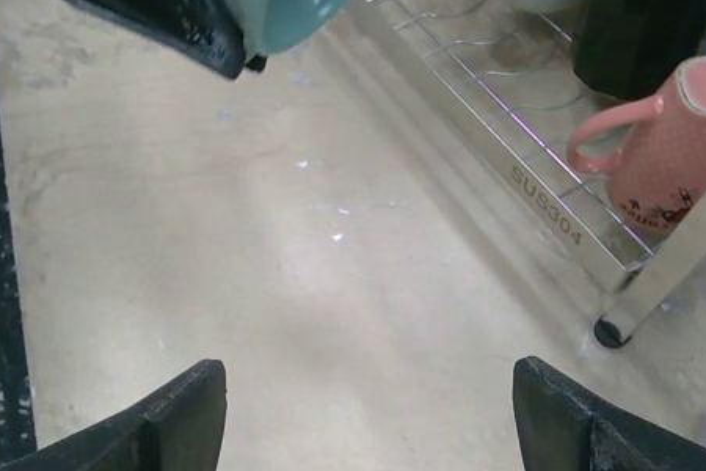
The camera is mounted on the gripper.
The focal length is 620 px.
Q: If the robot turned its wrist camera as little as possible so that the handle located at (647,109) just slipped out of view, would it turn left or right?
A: left
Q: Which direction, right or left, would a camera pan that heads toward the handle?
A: right
